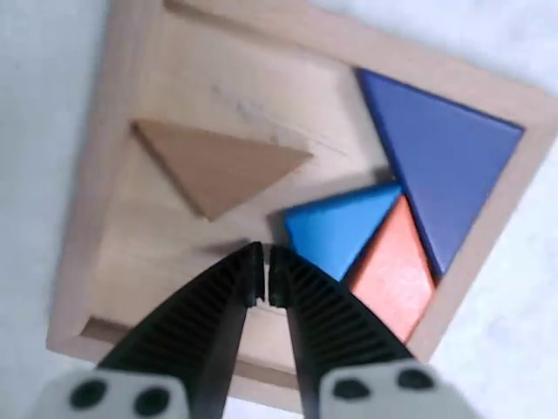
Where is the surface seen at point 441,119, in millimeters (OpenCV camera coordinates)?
(41, -24, 105)

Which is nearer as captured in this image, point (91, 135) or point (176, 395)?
point (176, 395)

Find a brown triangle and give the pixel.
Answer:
[219, 161]

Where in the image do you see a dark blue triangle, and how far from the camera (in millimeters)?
(445, 148), 107 millimeters

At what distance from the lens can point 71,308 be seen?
124 mm

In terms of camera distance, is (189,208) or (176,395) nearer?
(176,395)

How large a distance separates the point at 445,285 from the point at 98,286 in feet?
0.352

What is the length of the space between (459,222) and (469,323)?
3.8 centimetres

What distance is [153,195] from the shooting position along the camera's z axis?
0.380 feet

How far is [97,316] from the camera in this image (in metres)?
0.126

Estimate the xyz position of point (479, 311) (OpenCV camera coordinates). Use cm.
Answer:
(6.2, 3.3, 12.7)

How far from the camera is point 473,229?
11.4 centimetres

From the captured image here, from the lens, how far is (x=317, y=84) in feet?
0.352

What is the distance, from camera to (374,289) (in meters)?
0.118

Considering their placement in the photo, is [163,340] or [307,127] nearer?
[163,340]

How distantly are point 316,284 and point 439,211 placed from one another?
4.1 centimetres

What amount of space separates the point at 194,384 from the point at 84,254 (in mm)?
64

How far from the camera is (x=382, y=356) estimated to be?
0.084 meters

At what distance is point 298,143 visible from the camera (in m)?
0.112
